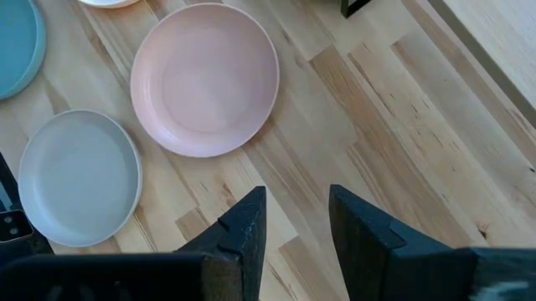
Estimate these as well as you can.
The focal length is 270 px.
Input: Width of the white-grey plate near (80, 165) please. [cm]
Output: 18.5 cm.
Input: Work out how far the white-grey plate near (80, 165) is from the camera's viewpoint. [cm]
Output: 38.7 cm.
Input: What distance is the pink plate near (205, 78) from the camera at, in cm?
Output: 36.8 cm.
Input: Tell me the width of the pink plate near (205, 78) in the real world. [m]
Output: 0.199 m.
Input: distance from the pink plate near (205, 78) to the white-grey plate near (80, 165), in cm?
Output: 22.2 cm.
